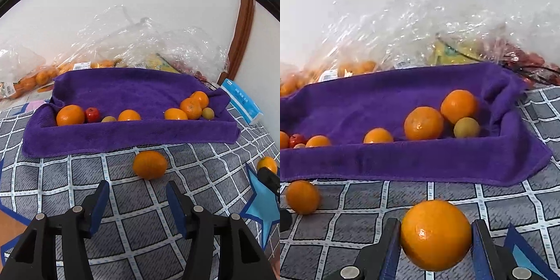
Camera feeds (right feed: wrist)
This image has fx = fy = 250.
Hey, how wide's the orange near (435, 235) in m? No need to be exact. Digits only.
0.03
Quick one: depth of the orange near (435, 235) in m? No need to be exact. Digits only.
0.10
